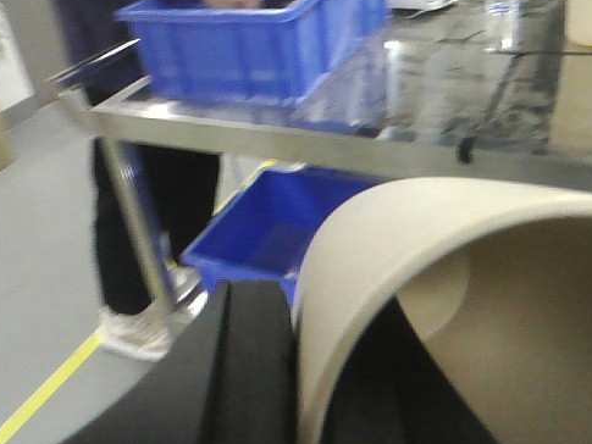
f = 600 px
Q: depth from camera for the surface at (87, 27)
Use centimetres.
A: 119.7
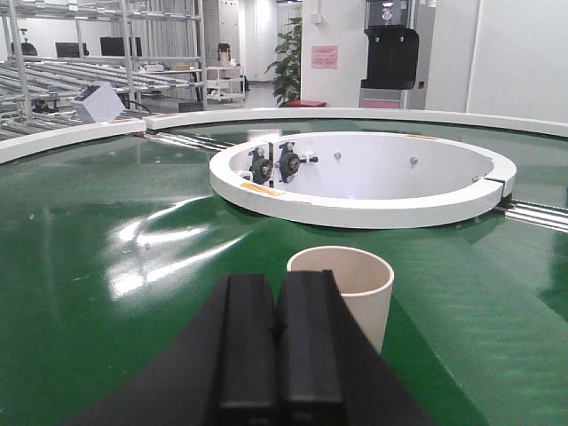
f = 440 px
Q: depth from camera for the surface at (227, 390)
Use centimetres.
A: 8.0
